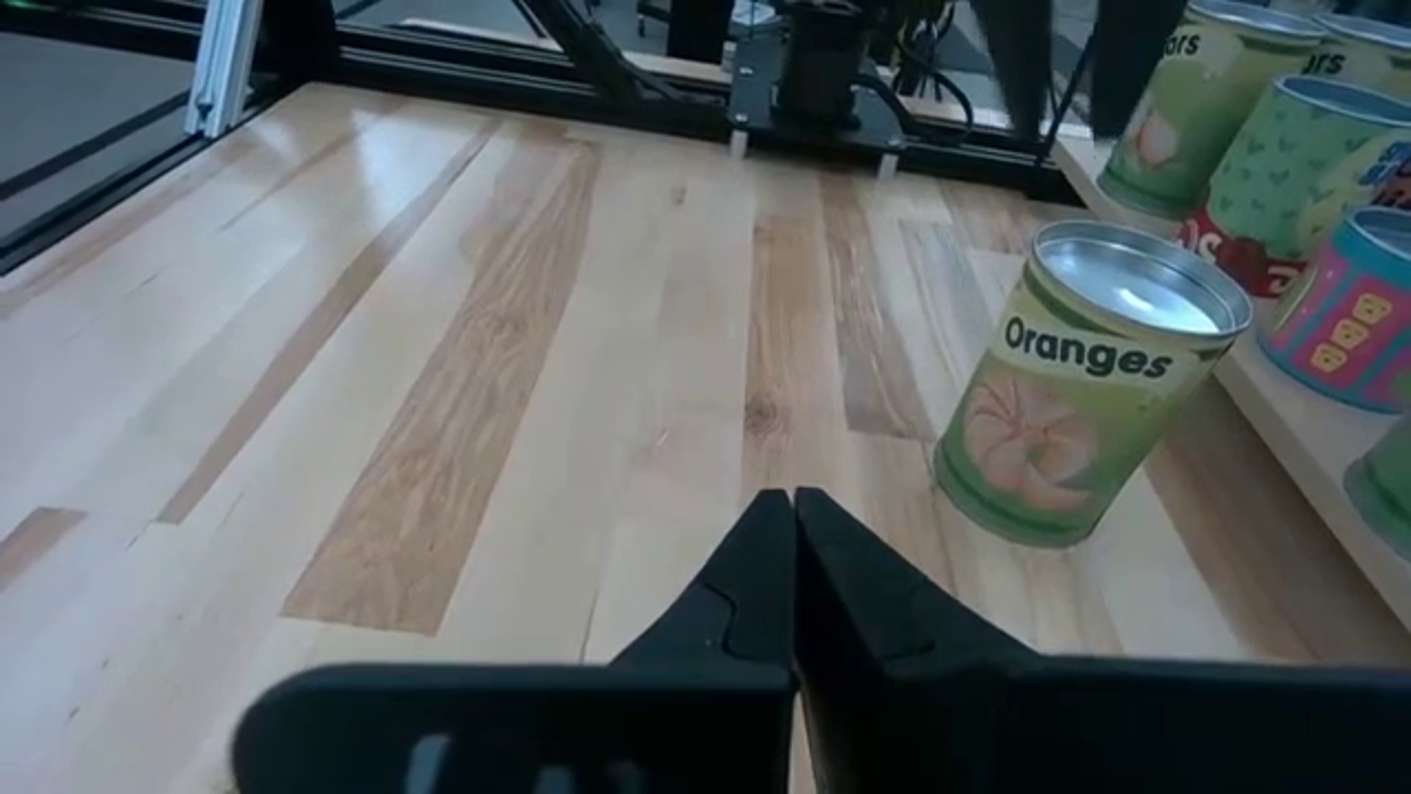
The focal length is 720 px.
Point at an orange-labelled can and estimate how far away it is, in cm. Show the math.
Location: (1094, 413)
Endpoints: (1012, 538), (1162, 238)
Size in the image = √((1162 − 1012)² + (538 − 238)²) = 335 px
Actual size ≈ 11.5 cm
Depth = focal length × actual size / size in the image = 720 × 11.5 / 335 = 24.7 cm
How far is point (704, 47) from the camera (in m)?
0.855
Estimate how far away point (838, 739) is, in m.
0.074
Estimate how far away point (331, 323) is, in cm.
31.4
